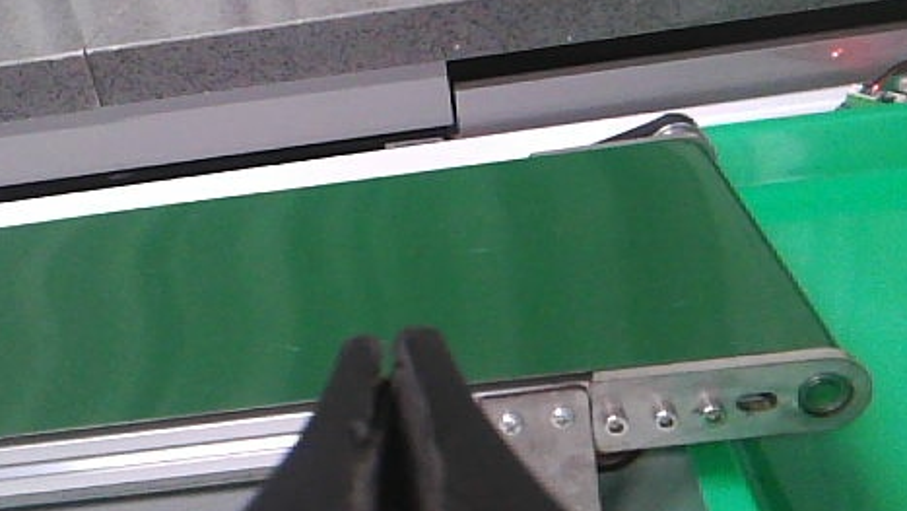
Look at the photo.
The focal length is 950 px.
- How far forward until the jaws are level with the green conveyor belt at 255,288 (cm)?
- Around 22.8 cm forward.
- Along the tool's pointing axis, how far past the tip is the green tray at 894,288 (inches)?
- Close to 10.7 in.
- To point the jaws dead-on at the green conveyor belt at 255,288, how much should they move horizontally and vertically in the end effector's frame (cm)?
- Move 5.4 cm to the left and 11.0 cm down.
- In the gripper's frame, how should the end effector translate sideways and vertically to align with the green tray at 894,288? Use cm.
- To center the green tray at 894,288 on the tool axis, the gripper moves 21.5 cm to the right and 13.2 cm down.
